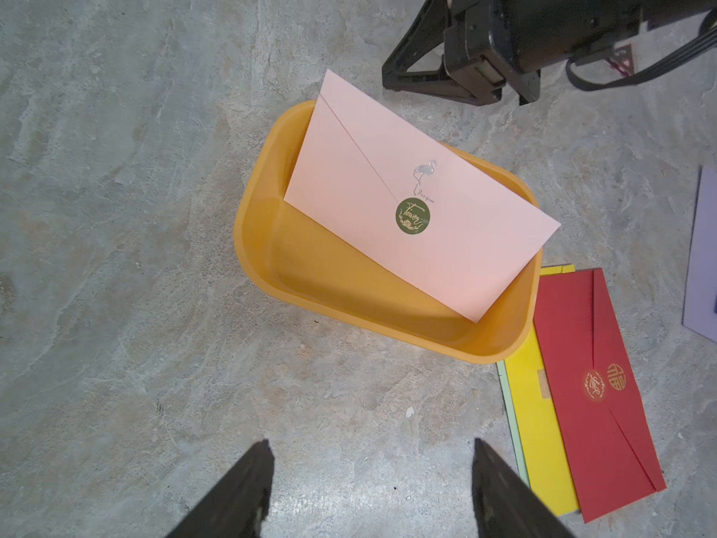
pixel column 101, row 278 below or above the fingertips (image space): above
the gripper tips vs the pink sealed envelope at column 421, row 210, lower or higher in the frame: lower
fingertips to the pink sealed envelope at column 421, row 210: 20.0 cm
